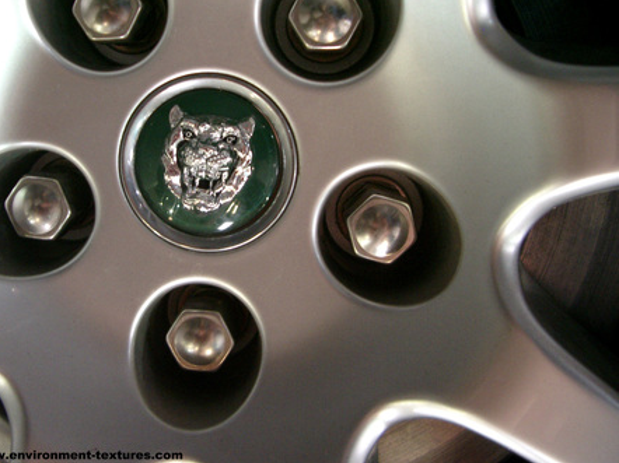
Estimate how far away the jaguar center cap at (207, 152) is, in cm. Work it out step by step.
Edge pixels: (118, 162), (297, 162)
Physical size ≈ 5.6 cm
Size in the image = 297 - 118 = 179 px
Focal length ≈ 820 px
Distance = focal length * physical size / size in the image = 820 * 5.6 / 179 = 25.7 cm
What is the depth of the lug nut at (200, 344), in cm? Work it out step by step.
Edge pixels: (165, 340), (234, 340)
Physical size ≈ 2.3 cm
Size in the image = 234 - 165 = 69 px
Distance = focal length * physical size / size in the image = 820 * 2.3 / 69 = 27.3 cm
